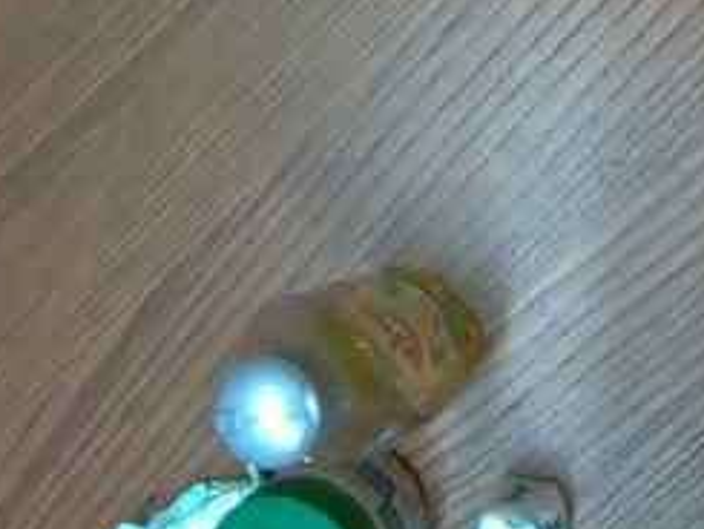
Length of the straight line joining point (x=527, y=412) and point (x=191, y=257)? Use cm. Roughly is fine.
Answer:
17 centimetres
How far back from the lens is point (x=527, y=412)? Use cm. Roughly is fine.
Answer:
40 centimetres
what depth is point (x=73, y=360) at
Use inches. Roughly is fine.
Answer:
19 inches
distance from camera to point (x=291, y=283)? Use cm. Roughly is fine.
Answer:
43 centimetres
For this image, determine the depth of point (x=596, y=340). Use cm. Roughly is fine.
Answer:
39 centimetres
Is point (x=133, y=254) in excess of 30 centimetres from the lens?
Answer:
Yes
